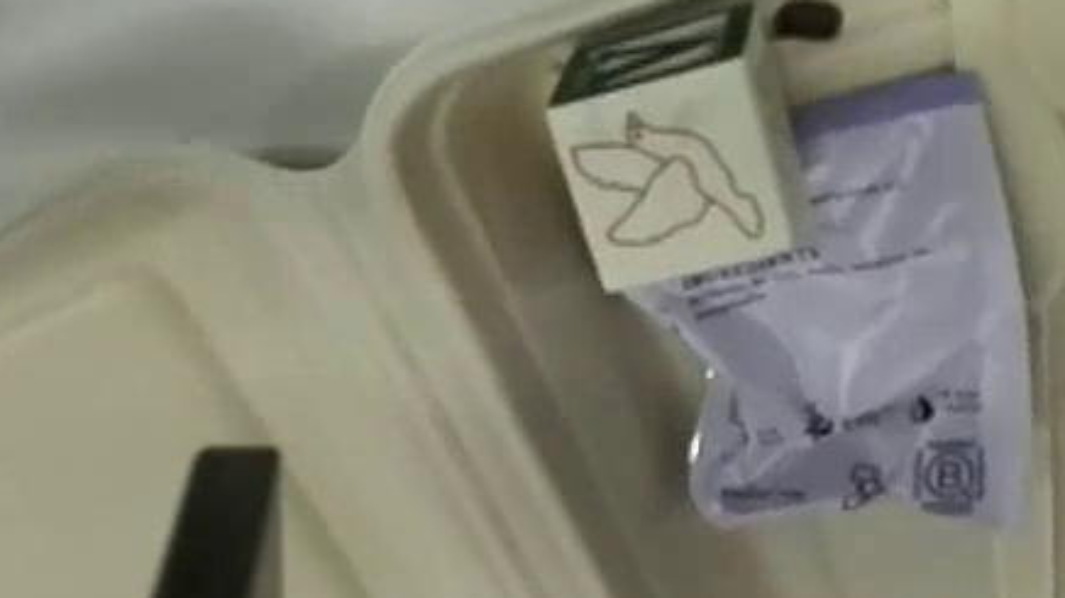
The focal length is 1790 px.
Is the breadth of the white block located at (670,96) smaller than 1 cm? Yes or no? no
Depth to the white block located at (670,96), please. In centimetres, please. 25.1 cm
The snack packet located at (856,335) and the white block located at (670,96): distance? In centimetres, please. 6.0 cm
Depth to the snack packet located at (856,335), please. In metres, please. 0.286 m
